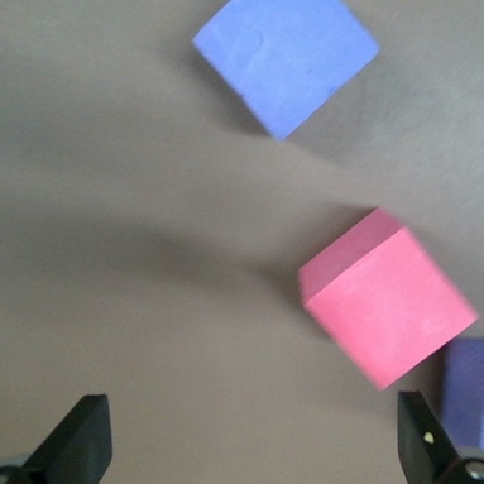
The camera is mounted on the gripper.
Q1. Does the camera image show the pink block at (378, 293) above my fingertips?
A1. Yes.

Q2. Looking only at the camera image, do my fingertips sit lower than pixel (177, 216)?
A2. Yes.

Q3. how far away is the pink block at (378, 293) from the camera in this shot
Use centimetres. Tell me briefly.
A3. Roughly 23.3 cm.

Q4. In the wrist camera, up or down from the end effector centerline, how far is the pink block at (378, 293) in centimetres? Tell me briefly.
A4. Around 1.7 cm up, I think.

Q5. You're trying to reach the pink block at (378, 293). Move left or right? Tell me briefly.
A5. Looks like right.

